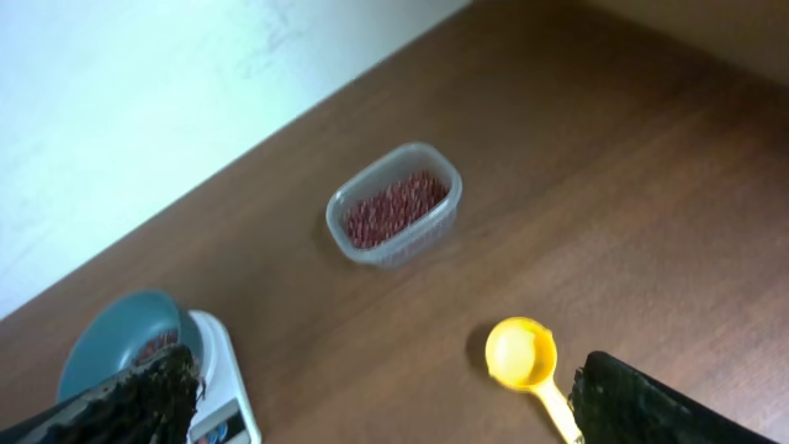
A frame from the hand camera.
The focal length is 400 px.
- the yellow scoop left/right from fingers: Right: 123 millimeters.
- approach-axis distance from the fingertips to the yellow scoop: 231 millimeters.
